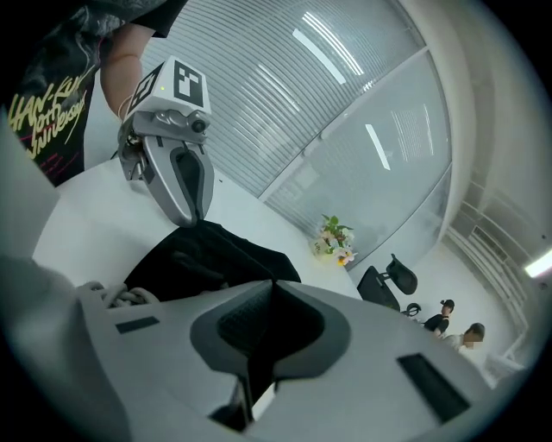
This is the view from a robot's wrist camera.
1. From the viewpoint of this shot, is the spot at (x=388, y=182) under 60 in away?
yes
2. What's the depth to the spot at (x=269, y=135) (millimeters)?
Looks like 435 mm.
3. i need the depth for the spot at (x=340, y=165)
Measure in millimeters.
Around 542 mm.
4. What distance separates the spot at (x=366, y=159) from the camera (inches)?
It's roughly 21.3 in from the lens.
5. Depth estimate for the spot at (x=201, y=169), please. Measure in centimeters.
Estimated at 14.6 cm.
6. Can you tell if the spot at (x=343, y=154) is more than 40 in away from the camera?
no
